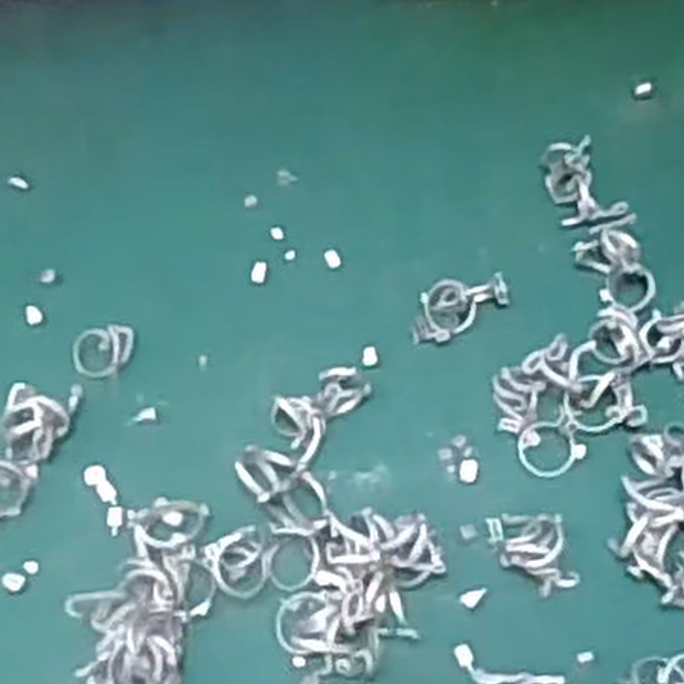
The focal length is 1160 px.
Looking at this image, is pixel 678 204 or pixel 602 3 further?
pixel 602 3

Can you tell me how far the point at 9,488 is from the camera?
48.2 cm

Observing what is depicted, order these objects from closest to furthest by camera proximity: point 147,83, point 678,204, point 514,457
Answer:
point 514,457
point 678,204
point 147,83

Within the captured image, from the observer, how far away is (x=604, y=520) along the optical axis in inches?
17.79

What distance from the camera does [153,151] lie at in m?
0.594

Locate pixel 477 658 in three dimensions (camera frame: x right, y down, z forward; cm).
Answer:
(4.9, 11.3, 42.7)

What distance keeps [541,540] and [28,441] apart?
21.0cm

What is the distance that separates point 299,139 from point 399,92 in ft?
0.198

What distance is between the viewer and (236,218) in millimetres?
563

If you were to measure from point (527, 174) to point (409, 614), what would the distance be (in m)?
0.229

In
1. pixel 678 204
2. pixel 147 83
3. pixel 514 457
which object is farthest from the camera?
pixel 147 83

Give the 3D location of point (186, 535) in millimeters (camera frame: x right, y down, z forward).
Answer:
(-59, 74, 465)

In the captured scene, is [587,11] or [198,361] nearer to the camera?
[198,361]

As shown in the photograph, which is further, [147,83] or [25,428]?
[147,83]

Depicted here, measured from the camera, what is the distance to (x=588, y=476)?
0.465 meters

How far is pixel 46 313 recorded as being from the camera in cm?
53.9

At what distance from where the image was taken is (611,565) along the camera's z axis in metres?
0.440

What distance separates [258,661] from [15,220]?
255 mm

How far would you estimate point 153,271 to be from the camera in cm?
55.0

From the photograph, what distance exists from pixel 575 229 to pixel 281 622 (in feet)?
0.738

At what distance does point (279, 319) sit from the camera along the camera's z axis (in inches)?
20.83

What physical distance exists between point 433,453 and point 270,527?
7.3cm

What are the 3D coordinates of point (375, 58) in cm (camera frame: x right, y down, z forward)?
(1.8, -15.4, 62.1)
